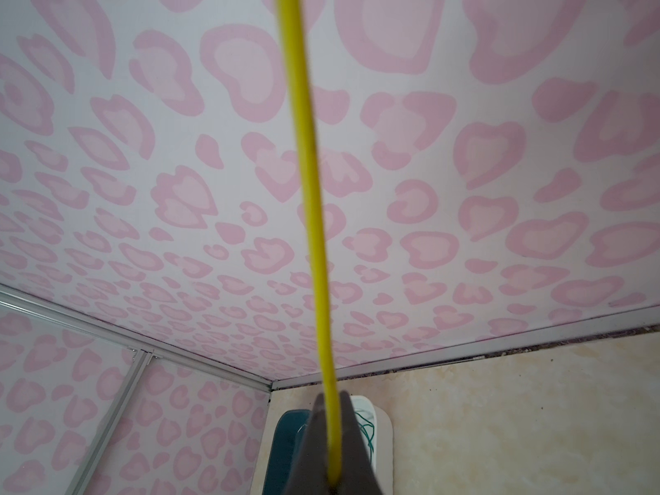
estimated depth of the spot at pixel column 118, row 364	29.0 in.
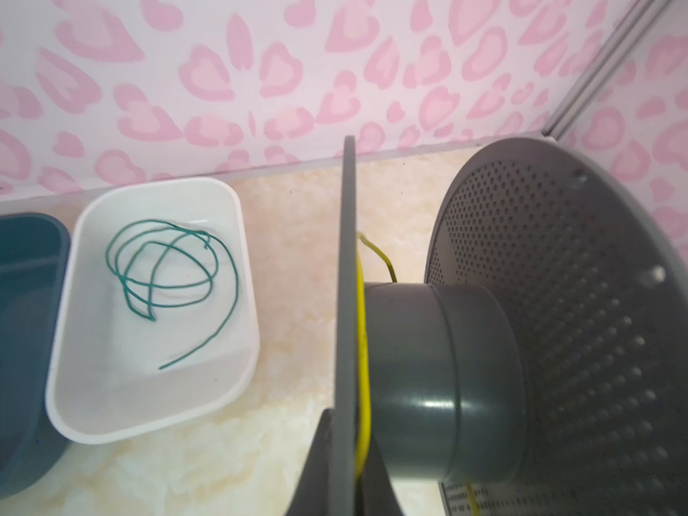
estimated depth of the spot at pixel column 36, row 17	10.8 in.
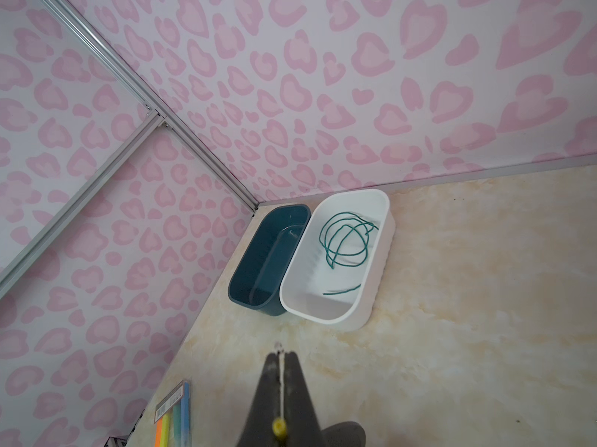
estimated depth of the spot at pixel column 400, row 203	19.8 in.
